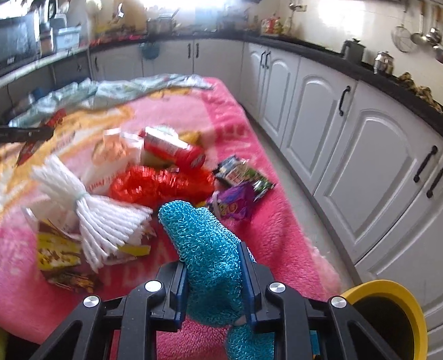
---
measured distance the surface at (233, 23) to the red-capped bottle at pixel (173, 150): 84.6 inches
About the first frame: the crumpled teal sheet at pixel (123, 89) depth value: 21.7 inches
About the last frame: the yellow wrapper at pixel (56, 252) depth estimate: 5.4 inches
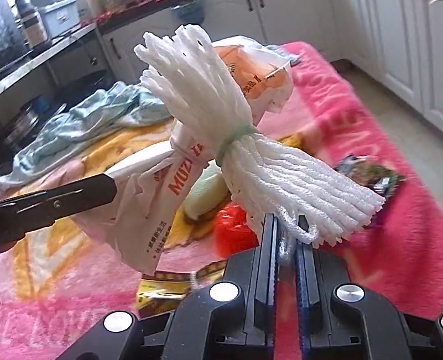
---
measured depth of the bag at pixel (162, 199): 8.3 inches
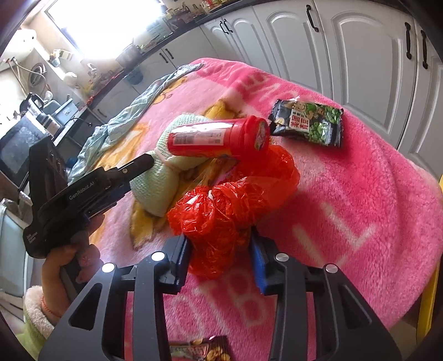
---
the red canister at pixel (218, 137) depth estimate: 4.7 inches
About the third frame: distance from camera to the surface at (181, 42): 44.2 inches
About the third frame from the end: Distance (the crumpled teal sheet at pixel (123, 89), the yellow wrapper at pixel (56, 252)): 22.2 inches
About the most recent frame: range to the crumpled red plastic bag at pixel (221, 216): 3.9 inches
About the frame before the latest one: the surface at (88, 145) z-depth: 28.0 inches
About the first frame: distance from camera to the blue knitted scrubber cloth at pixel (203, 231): 4.2 inches
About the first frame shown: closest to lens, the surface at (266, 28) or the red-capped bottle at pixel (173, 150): the red-capped bottle at pixel (173, 150)
